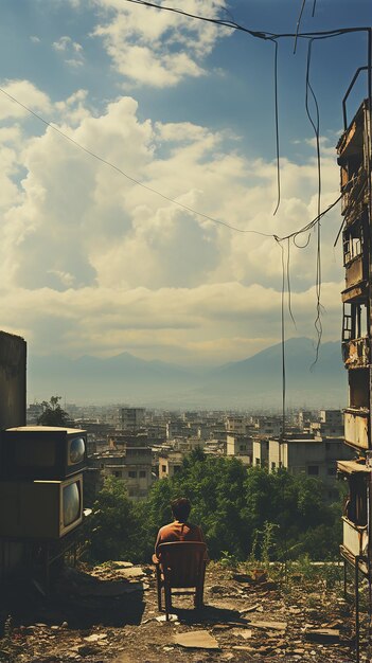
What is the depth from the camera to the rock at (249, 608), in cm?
1018.8
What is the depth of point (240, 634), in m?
8.770
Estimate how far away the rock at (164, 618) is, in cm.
941.4
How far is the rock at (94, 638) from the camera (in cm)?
852.3
